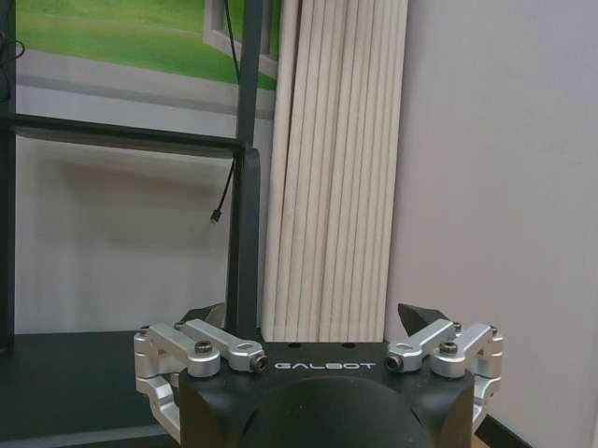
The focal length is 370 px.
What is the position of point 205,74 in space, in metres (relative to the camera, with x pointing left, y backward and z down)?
(0.244, -1.003, -0.420)

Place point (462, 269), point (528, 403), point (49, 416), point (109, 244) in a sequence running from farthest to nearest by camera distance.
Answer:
point (109, 244), point (462, 269), point (528, 403), point (49, 416)

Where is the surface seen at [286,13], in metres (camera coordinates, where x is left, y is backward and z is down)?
(0.019, -0.948, -0.557)

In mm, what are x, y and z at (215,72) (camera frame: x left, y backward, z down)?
(218, -1012, -429)

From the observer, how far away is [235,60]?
1012mm

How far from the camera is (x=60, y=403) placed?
2.138 ft

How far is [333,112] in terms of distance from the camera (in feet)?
3.265

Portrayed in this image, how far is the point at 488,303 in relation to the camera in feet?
2.630

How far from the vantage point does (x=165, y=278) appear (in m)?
1.037

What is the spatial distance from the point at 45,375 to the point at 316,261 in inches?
26.28

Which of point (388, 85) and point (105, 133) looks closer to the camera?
point (105, 133)

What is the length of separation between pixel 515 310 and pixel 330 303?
1.545ft

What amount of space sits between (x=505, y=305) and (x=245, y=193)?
60.0 centimetres

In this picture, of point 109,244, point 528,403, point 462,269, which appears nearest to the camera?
point 528,403

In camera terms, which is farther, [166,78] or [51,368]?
[166,78]

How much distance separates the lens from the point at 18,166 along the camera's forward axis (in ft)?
2.892

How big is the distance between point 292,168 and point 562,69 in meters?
0.602

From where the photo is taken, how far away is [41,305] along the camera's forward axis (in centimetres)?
93.2

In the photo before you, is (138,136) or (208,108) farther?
(208,108)

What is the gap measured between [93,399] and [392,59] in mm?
1095

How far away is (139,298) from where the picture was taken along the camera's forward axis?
3.338 feet

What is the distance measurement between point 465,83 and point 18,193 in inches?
44.13

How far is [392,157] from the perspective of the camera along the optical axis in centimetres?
107.5
